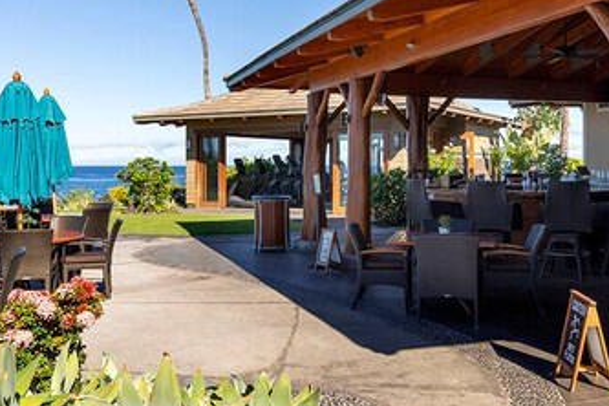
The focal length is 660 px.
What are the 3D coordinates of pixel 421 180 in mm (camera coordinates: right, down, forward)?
(1879, -383, 10591)

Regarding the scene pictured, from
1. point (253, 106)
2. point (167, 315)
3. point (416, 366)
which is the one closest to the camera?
point (416, 366)

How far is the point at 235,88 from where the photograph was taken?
1121cm

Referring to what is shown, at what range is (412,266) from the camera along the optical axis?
6.90m

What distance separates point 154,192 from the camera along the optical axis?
1897 cm

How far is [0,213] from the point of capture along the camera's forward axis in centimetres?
1006

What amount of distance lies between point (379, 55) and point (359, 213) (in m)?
2.24

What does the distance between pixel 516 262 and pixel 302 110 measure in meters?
11.5

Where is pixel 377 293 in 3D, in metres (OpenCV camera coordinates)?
(0.82, 1.00, 7.53)

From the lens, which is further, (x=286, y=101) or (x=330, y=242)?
(x=286, y=101)

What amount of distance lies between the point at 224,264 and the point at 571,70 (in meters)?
6.68

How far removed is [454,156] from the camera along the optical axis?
677 inches

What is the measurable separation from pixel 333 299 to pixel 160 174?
41.7ft

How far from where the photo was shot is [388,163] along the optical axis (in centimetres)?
1837

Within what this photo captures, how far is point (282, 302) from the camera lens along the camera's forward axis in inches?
281

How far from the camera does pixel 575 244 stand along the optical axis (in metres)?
8.12

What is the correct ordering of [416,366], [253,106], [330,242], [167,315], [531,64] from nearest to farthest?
[416,366], [167,315], [330,242], [531,64], [253,106]

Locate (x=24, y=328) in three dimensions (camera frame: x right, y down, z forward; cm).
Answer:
(-130, 58, 314)

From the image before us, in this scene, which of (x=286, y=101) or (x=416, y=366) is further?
(x=286, y=101)

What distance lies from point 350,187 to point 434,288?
3.61 m

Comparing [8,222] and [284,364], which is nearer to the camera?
[284,364]

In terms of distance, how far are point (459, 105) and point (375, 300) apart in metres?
13.5

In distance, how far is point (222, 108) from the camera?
1878cm
